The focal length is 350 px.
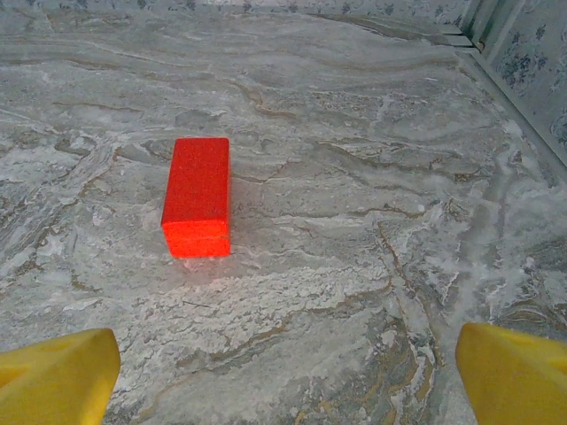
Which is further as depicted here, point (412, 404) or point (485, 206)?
point (485, 206)

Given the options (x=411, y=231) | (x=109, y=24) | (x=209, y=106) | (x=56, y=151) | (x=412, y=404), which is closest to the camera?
(x=412, y=404)

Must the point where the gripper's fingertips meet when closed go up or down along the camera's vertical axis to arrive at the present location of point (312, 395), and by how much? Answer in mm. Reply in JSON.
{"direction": "down", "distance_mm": 40}

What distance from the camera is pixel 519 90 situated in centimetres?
37.4

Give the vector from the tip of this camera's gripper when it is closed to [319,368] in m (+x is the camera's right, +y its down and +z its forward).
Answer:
(0.014, 0.032, 0.055)

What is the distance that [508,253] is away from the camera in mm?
193

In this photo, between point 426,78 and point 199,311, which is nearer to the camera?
point 199,311

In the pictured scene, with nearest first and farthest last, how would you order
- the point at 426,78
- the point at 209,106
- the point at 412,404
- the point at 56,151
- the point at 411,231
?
the point at 412,404 → the point at 411,231 → the point at 56,151 → the point at 209,106 → the point at 426,78

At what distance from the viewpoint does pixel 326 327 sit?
6.32 inches

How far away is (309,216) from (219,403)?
0.346 feet

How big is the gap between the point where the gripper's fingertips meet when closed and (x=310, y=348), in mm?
66

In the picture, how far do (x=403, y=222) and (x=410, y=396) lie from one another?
0.09 m

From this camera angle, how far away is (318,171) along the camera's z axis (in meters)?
0.22

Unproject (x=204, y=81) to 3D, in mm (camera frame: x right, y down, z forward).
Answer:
(-66, -107, 281)

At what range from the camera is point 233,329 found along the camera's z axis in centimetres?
15.7

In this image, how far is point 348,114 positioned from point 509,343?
216 mm

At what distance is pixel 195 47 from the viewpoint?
316 millimetres

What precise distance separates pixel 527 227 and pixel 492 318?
0.07 metres

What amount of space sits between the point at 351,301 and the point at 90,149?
189 mm

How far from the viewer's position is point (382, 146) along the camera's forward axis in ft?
0.80

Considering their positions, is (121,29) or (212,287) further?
(121,29)

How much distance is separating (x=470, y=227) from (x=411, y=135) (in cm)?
8.6

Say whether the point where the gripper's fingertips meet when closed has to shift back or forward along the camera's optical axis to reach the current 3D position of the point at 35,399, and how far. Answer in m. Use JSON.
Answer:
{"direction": "back", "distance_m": 0.029}

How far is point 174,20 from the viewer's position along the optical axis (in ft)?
1.15

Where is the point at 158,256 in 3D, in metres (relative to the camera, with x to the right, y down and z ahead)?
(-0.065, 0.022, 0.178)

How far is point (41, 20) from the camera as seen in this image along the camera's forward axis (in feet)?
1.08

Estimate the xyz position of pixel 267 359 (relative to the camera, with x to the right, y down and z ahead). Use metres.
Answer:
(-0.008, 0.064, 0.150)
